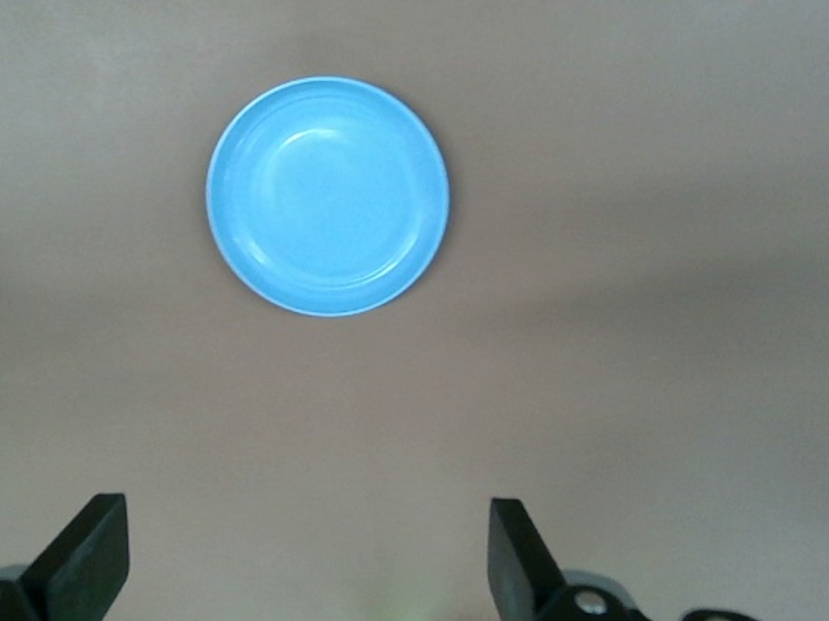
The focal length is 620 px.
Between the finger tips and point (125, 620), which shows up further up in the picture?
The finger tips.
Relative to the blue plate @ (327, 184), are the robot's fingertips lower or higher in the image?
Lower.
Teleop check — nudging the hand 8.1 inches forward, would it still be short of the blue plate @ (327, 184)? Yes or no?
Yes.
